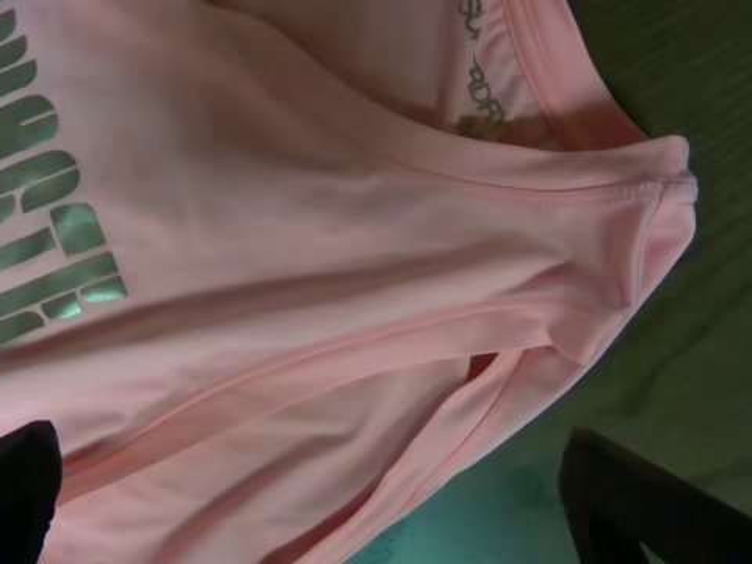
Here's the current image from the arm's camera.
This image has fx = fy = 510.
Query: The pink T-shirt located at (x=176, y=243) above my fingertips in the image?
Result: Yes.
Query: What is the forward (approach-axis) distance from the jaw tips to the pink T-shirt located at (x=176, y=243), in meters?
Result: About 0.114 meters.
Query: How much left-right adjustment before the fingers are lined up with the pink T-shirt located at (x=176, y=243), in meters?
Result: Left by 0.052 meters.
